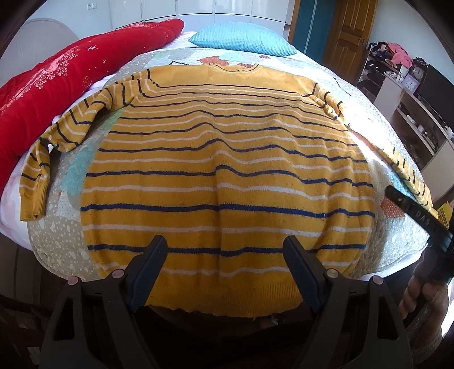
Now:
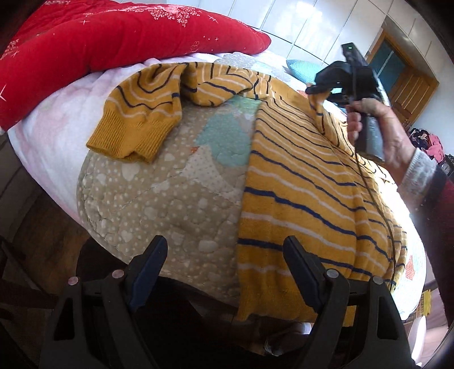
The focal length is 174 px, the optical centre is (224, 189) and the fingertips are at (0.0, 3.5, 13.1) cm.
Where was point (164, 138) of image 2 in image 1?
[44, 196]
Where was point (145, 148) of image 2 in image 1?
[38, 209]
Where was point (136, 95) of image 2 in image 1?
[35, 168]
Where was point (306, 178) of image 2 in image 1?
[133, 171]
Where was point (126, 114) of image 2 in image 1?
[33, 187]
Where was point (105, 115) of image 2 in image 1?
[21, 198]
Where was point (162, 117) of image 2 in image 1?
[41, 183]
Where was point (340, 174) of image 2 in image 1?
[200, 136]
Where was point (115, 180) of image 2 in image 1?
[40, 231]
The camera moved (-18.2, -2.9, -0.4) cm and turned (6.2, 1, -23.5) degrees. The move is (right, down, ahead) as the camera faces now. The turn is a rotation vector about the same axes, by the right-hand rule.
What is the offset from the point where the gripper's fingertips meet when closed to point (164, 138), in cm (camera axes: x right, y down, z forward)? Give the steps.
Match in image 1: (44, 196)
Lens distortion: too large to triangulate
Depth ≈ 14.2 cm
Right of the camera ≈ -5.3 cm
Down from the camera ≈ -4.5 cm
From the fingertips = (right, down, depth) - fingertips = (-5.3, -4.5, 14.2) - (0.0, 3.5, 13.1) = (-5.3, -8.0, 1.1) cm
Between the fingers? no
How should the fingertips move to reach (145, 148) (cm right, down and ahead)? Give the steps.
Match in image 1: (38, 209)
Lens distortion: too large to triangulate
Depth ≈ 13.0 cm
Right of the camera ≈ -6.5 cm
Down from the camera ≈ -3.3 cm
From the fingertips = (right, down, depth) - fingertips = (-6.5, -3.3, 13.0) - (0.0, 3.5, 13.1) = (-6.5, -6.8, -0.1) cm
Between the fingers? no
